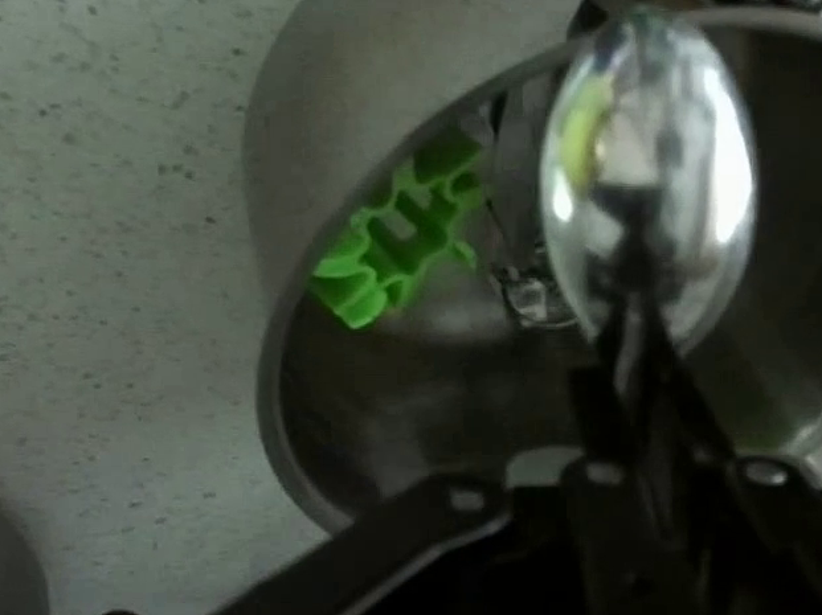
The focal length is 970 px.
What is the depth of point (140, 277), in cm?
30.7
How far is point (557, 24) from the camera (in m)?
0.183
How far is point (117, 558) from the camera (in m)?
0.405
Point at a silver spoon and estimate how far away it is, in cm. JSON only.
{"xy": [647, 180], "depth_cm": 15.2}
